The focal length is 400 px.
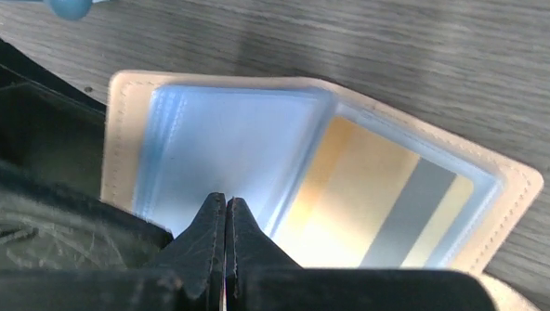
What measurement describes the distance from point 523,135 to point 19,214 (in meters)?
0.150

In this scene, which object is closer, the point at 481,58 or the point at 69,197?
the point at 69,197

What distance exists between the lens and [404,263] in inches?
6.08

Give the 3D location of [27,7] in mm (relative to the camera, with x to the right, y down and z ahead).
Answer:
(-147, -88, 224)

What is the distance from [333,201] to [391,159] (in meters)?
0.027

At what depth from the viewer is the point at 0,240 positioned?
0.314 feet

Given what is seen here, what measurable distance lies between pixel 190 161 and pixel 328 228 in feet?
0.202

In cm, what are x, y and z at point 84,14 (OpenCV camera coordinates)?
(-8.0, -5.9, 16.1)

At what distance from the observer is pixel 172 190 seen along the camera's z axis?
0.135m

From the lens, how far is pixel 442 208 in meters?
0.147

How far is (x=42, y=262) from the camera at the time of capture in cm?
10.2

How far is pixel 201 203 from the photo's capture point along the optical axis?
0.139 m

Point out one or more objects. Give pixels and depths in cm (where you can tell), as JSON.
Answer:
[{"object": "orange-tan credit card", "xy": [377, 204], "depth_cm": 15.3}, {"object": "empty clear sleeve", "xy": [238, 144]}]

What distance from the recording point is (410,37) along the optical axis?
143mm

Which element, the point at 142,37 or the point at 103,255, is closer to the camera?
the point at 103,255

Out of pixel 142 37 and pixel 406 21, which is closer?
pixel 406 21

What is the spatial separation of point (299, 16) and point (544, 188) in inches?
4.05

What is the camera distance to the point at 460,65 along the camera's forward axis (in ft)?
0.456
